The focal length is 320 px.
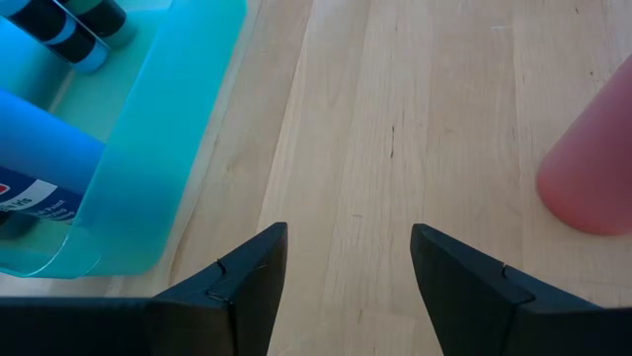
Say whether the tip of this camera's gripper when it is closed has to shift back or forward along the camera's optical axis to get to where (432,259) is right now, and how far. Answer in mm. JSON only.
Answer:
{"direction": "back", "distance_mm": 20}

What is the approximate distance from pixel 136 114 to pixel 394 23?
176mm

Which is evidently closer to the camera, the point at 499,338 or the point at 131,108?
the point at 499,338

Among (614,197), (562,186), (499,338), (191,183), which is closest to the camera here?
(499,338)

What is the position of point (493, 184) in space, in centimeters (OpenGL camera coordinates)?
(9.1, -0.2, -16.5)

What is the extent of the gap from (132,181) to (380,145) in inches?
5.48

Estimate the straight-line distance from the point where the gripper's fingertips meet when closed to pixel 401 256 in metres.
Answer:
0.066

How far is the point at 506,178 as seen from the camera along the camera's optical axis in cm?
16.5

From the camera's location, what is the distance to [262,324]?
7.8 cm

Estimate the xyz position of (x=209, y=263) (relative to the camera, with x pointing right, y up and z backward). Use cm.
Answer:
(-6.5, -4.9, -19.1)

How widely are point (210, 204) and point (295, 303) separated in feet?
0.278

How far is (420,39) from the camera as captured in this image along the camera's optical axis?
0.213 metres

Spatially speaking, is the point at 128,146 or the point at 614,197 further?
the point at 128,146

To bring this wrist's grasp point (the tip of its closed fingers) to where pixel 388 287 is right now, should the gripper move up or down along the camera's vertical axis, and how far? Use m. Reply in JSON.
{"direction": "down", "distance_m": 0.034}

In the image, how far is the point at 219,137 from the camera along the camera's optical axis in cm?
22.5

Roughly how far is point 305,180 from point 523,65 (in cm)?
14.5

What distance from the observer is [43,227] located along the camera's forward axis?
23.5 cm

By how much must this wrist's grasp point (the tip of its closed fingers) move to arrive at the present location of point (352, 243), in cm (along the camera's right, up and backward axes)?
(0.8, -1.5, -6.4)

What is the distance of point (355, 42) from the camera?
0.226 meters

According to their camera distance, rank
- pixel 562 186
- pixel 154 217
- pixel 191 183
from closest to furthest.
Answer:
pixel 562 186 → pixel 154 217 → pixel 191 183

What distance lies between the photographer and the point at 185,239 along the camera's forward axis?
0.201m

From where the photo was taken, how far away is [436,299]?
8.7 cm

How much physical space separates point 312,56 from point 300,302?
166 millimetres

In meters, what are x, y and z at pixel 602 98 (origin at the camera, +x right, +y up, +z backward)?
(0.099, 0.029, -0.110)

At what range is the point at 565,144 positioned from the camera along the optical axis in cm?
13.5

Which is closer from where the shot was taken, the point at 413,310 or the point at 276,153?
the point at 413,310

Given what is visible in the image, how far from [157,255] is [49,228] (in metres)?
0.104
